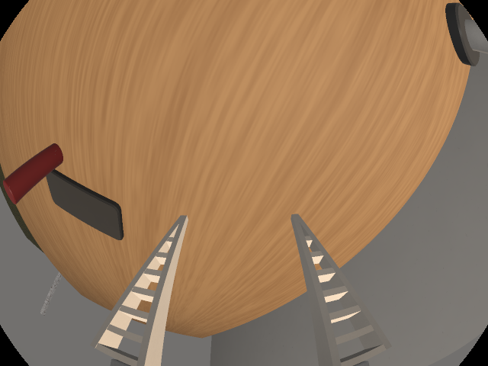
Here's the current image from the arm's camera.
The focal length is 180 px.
If the end effector travels 0.1 m straight along where it's pointed, does it stop short of pixel column 158, row 131? Yes or no?
=> No
Is the phone seen at column 86, row 204 inside 0.1 m of the manipulator's finger tips? Yes or no?
=> No
Would you need to slide right to line up with pixel column 158, row 131? Yes or no?
=> No
